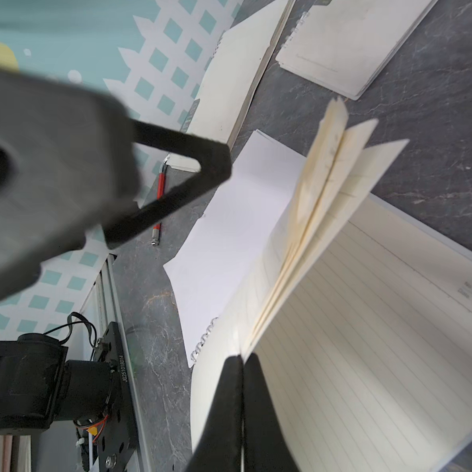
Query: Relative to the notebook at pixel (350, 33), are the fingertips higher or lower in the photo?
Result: lower
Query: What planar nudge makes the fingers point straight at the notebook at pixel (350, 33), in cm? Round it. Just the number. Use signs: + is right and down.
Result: 10, -13
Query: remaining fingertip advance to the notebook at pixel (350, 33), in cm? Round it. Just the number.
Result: 25
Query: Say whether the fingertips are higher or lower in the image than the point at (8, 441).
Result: higher
